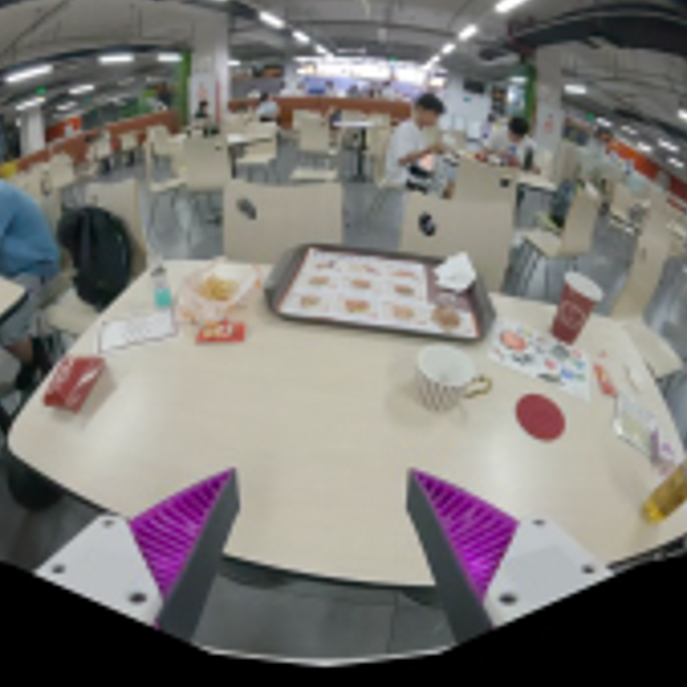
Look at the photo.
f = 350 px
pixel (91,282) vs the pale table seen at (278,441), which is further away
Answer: That's pixel (91,282).
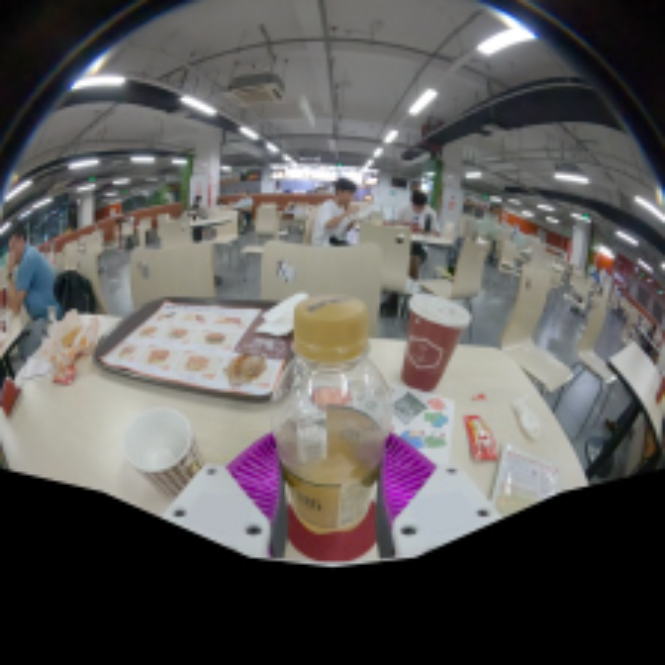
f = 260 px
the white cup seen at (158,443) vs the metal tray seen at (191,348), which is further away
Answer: That's the metal tray.
